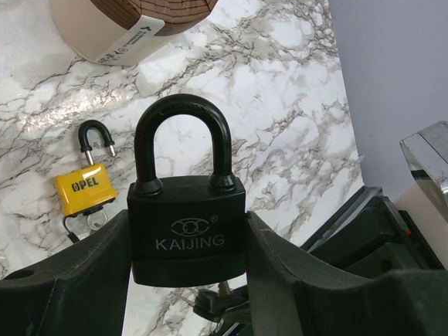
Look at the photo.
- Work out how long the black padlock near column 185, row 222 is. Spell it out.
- eight centimetres
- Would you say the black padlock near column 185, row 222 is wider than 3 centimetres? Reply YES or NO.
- YES
